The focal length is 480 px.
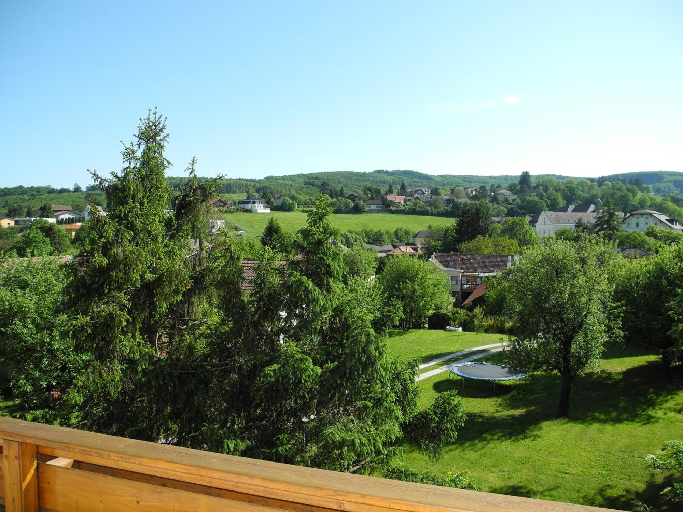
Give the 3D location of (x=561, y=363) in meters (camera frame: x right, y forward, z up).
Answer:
(8.41, 18.30, -4.10)

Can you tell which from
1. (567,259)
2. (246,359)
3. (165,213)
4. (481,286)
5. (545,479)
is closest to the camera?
(246,359)

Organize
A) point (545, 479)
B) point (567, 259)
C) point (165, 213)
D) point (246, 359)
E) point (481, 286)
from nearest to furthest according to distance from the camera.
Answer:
point (246, 359)
point (165, 213)
point (545, 479)
point (567, 259)
point (481, 286)

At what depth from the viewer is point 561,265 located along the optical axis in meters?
18.1

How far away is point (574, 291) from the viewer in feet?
57.9

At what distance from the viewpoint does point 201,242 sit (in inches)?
421

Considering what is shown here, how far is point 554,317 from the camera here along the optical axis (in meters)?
18.0

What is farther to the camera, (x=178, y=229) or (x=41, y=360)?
(x=41, y=360)

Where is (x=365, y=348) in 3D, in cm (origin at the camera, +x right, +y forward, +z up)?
(38, 768, -149)

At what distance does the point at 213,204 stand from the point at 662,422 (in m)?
17.5

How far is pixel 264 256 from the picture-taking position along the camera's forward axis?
8977 millimetres

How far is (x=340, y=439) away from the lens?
700 cm

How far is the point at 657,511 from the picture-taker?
40.9ft

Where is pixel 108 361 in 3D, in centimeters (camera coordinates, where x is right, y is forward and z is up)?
(-431, 885, -196)

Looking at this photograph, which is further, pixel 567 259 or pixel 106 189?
pixel 567 259

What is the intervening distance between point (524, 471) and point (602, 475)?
217cm

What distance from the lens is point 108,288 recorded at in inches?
358

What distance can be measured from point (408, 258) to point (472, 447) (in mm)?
23405

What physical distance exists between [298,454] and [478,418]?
13445 millimetres

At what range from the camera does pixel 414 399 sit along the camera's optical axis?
9.72 metres

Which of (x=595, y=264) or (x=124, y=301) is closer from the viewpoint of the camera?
(x=124, y=301)

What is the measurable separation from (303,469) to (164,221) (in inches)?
362

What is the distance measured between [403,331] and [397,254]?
1379cm
